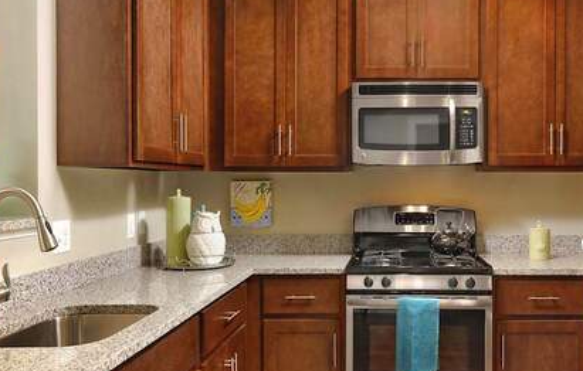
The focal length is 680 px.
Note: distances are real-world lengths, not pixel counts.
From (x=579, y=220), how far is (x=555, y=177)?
27 cm

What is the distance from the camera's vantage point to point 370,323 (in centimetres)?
318

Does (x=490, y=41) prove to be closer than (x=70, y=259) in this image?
No

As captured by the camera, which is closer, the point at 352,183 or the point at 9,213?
the point at 9,213

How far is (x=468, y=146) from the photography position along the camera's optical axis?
3.34 meters

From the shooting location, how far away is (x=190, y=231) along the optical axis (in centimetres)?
315

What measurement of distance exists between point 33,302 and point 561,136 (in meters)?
2.54

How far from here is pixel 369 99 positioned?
3353mm

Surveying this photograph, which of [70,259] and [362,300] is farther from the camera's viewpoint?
[362,300]

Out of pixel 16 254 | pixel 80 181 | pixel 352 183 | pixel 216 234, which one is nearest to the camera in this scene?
pixel 16 254

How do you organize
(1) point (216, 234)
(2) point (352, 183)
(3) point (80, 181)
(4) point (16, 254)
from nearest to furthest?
(4) point (16, 254)
(3) point (80, 181)
(1) point (216, 234)
(2) point (352, 183)

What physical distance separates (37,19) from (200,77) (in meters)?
1.07

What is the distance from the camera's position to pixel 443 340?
3139 mm

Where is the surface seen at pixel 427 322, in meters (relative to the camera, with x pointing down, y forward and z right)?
(0.62, 3.07, 0.62)

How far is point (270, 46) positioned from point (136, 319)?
69.5 inches

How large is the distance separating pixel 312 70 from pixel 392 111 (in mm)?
458

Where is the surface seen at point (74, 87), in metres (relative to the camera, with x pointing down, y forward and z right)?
(-0.35, 2.39, -0.76)

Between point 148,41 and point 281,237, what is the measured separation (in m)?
1.62

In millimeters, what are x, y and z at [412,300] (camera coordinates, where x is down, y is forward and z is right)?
(526, 3091, 551)

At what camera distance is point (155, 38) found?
258 cm

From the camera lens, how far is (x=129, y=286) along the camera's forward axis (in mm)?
2569

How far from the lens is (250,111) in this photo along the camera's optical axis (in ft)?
11.4

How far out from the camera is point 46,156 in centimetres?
234
